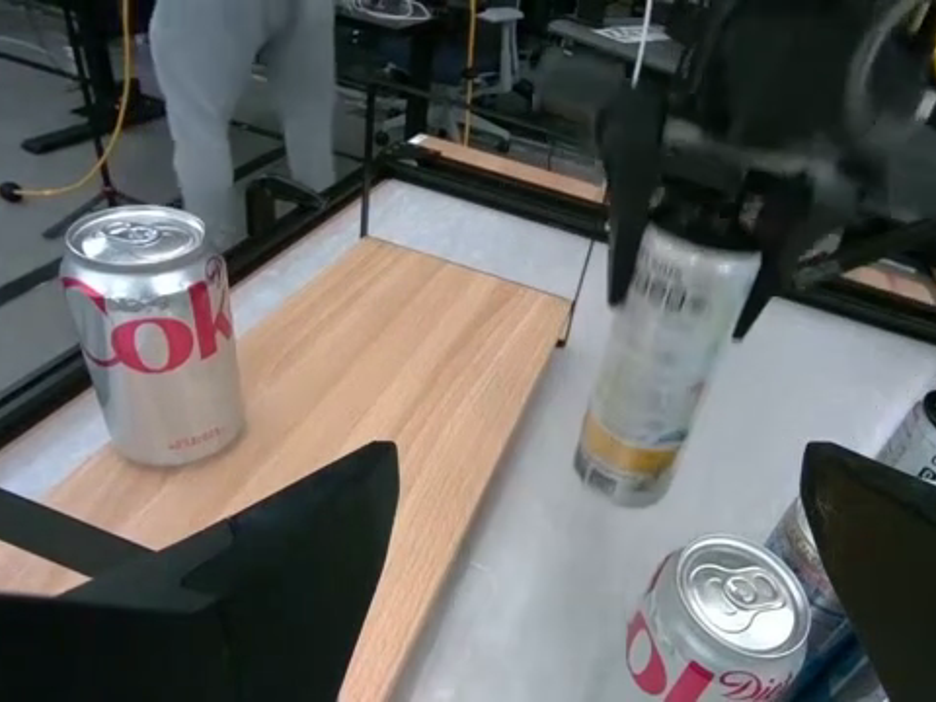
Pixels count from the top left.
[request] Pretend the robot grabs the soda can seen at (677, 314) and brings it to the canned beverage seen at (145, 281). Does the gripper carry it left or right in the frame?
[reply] left
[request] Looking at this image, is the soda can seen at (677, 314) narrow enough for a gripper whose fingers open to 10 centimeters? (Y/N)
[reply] Y
